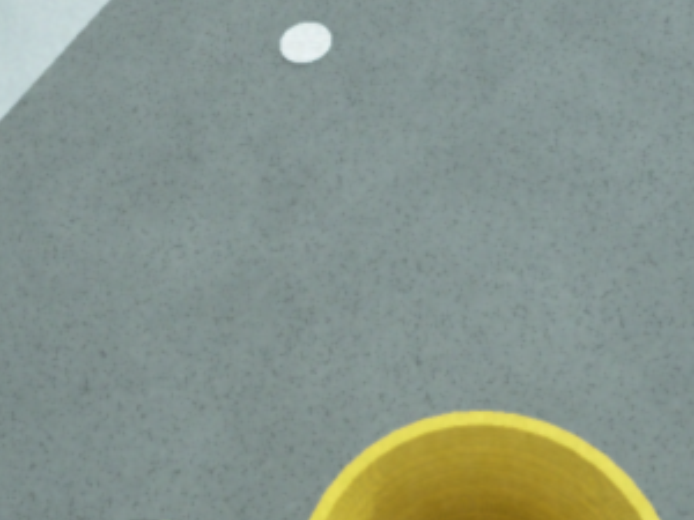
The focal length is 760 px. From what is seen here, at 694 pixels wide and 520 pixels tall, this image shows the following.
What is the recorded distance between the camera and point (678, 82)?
0.35 meters

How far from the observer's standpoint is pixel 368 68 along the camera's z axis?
1.246 ft

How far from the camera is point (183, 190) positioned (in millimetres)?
360

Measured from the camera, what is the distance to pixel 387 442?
0.17 metres

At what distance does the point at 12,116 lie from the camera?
40.1 centimetres

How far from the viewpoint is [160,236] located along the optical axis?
1.144ft

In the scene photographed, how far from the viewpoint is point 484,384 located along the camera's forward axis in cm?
28.8

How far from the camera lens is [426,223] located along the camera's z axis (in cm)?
33.0

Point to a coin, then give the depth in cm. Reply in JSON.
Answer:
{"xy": [306, 42], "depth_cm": 39.2}
